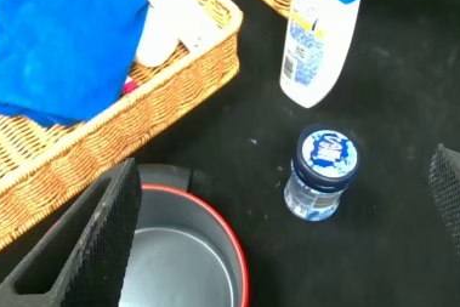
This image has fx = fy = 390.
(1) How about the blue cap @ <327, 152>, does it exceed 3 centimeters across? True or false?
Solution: True
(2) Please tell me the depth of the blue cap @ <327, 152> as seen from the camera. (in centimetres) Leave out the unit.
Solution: 28.4
